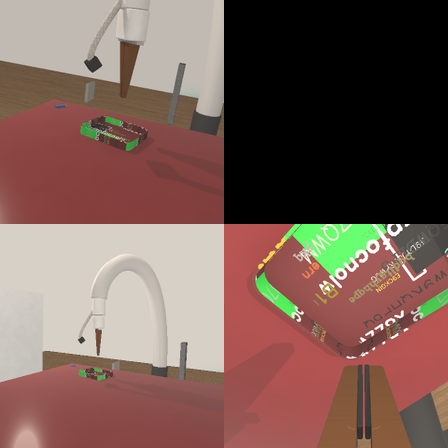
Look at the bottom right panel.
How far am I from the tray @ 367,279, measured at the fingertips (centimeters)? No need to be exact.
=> 9
